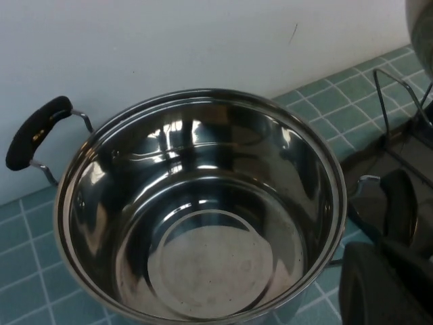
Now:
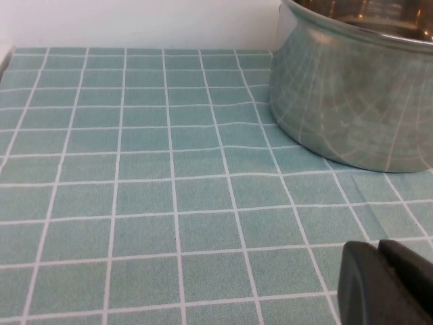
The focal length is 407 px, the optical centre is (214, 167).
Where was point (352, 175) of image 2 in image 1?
out of view
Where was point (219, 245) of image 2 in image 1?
out of view
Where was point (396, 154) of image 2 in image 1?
out of view
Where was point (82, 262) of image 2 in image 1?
out of view
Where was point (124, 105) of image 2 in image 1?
out of view
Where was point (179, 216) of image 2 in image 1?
out of view
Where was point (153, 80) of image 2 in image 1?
out of view
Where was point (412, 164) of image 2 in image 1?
out of view
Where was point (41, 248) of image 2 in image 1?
out of view
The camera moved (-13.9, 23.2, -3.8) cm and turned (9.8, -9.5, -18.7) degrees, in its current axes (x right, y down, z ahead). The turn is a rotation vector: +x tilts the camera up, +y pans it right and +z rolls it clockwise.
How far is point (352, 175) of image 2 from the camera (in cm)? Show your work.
Match in image 1: out of view, so can't triangulate
Depth ~ 38.4 cm
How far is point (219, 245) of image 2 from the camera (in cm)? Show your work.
Match in image 1: out of view, so can't triangulate
Depth ~ 31.2 cm
